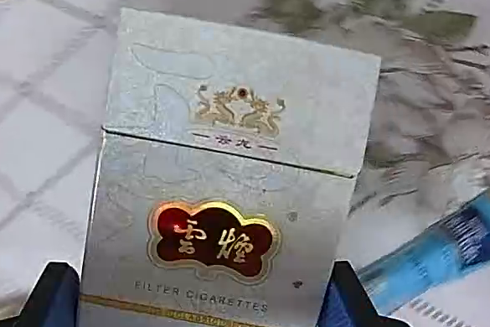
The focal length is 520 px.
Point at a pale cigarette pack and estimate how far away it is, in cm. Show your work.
Pixel: (234, 136)
Edge pixels: (91, 215), (334, 256)
Size in pixels = sqrt((334 - 91)^2 + (256 - 215)^2) = 246 px
Physical size ≈ 5.4 cm
Distance = focal length * physical size / size in pixels = 520 * 5.4 / 246 = 11.4 cm
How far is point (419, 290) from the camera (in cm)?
22.0
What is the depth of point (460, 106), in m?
0.24
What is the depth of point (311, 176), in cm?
10.5
